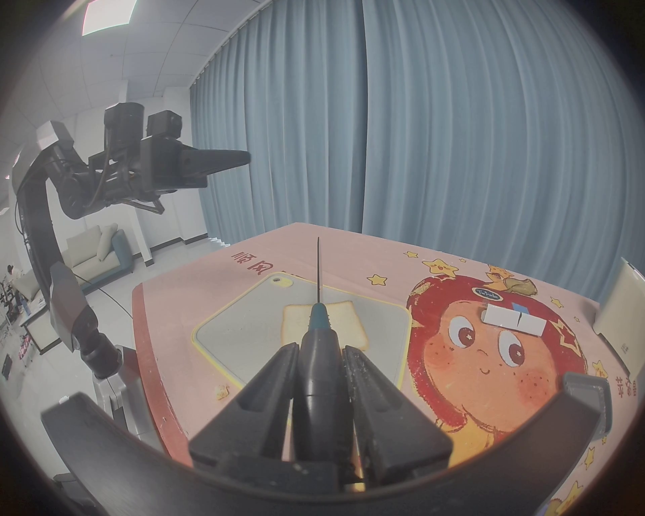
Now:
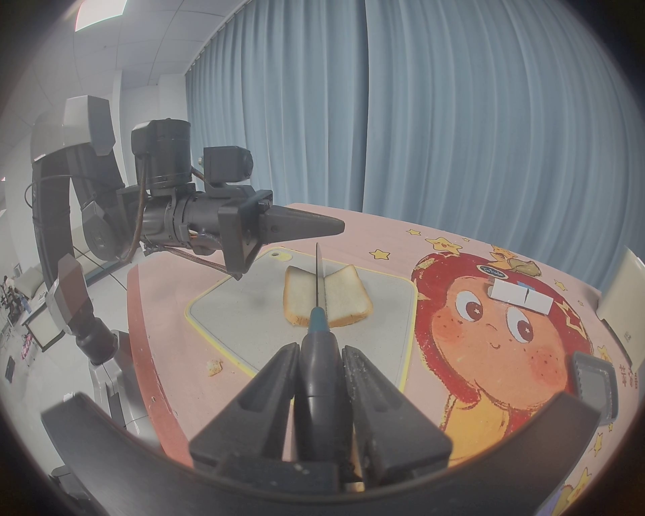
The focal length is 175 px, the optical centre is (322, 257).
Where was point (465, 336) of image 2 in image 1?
[455, 362]
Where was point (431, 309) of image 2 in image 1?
[424, 336]
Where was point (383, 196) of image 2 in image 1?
[382, 213]
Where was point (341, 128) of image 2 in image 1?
[341, 147]
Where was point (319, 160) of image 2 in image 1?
[320, 178]
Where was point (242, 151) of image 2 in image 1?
moved
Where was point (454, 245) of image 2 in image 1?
[450, 267]
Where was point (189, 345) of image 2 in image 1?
[197, 370]
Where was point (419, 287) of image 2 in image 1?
[413, 314]
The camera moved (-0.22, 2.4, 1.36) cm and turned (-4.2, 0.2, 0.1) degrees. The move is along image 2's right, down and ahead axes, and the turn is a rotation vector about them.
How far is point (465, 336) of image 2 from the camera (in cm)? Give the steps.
Match in image 1: (455, 362)
Lens distortion: too large to triangulate
Estimated depth ~ 14.8 cm
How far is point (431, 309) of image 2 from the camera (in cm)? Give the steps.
Match in image 1: (424, 336)
Lens distortion: too large to triangulate
Estimated depth ~ 18.7 cm
